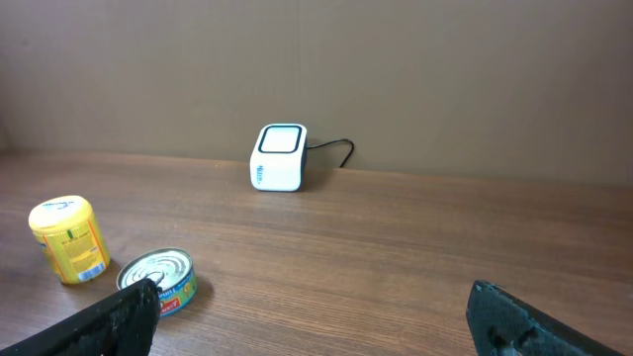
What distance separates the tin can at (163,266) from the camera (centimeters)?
34.0 centimeters
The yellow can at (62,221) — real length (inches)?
3.9 inches
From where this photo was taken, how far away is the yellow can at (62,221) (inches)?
13.2 inches
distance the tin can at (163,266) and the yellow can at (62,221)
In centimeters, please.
11.6 centimeters
